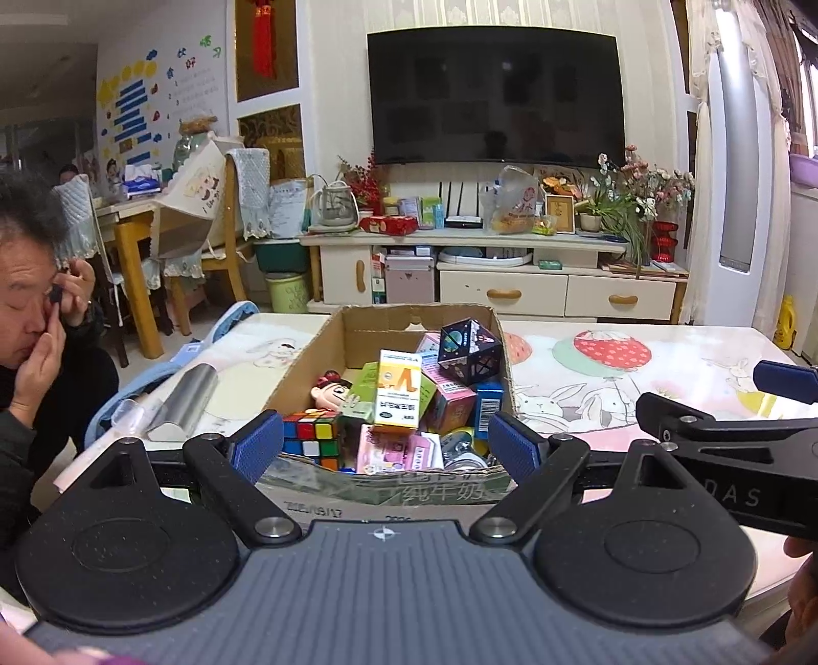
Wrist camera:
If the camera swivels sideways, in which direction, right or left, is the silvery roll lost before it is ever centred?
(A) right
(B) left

A

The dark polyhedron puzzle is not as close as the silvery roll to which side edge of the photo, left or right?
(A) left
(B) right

A

